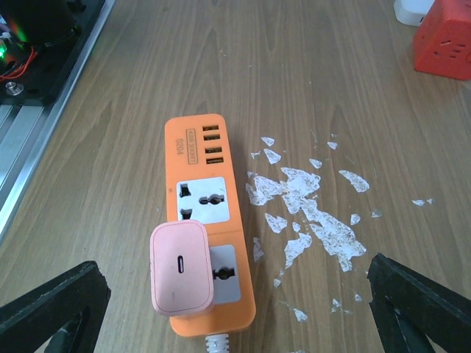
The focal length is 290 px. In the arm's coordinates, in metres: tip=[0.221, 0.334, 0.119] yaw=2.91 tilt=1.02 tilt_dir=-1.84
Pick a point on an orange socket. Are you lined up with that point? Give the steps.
Orange socket: pixel (202, 191)
Where the gripper would land if it went straight down: (231, 309)
Offset right in the image ≈ -0.021 m
Offset up in the image ≈ 0.075 m
Image right, in the arm's axes = (cos(yaw), sin(yaw)) = (cos(2.91), sin(2.91)) = (-0.973, 0.230)
Image up, in the arm's axes = (-sin(yaw), cos(yaw)) = (-0.230, -0.973)
Move = offset right × image right + offset up × image up = -0.021 × (-0.973, 0.230) + 0.075 × (-0.230, -0.973) = (0.003, -0.078) m
Target = tip + move = (0.221, 0.334) + (0.003, -0.078) = (0.224, 0.256) m
Length of the move = √(0.003² + (-0.078)²) = 0.078 m
Lined up (within 0.02 m)? 0.078 ≥ 0.02, so no
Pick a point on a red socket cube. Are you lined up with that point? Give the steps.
Red socket cube: pixel (442, 40)
Where the gripper would land if it went straight down: (231, 309)
Offset right in the image ≈ 0.210 m
Offset up in the image ≈ 0.243 m
Image right, in the arm's axes = (cos(yaw), sin(yaw)) = (cos(2.91), sin(2.91)) = (-0.973, 0.230)
Image up, in the arm's axes = (-sin(yaw), cos(yaw)) = (-0.230, -0.973)
Move = offset right × image right + offset up × image up = 0.210 × (-0.973, 0.230) + 0.243 × (-0.230, -0.973) = (-0.260, -0.188) m
Target = tip + move = (0.221, 0.334) + (-0.260, -0.188) = (-0.039, 0.146) m
Length of the move = √((-0.260)² + (-0.188)²) = 0.321 m
Lined up (within 0.02 m)? 0.321 ≥ 0.02, so no
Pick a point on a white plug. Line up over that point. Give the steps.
White plug: pixel (417, 12)
Where the gripper would land if it went straight down: (231, 309)
Offset right in the image ≈ 0.228 m
Offset up in the image ≈ 0.332 m
Image right, in the arm's axes = (cos(yaw), sin(yaw)) = (cos(2.91), sin(2.91)) = (-0.973, 0.230)
Image up, in the arm's axes = (-sin(yaw), cos(yaw)) = (-0.230, -0.973)
Move = offset right × image right + offset up × image up = 0.228 × (-0.973, 0.230) + 0.332 × (-0.230, -0.973) = (-0.298, -0.271) m
Target = tip + move = (0.221, 0.334) + (-0.298, -0.271) = (-0.077, 0.063) m
Length of the move = √((-0.298)² + (-0.271)²) = 0.403 m
Lined up before the move (within 0.02 m)? 0.403 ≥ 0.02, so no
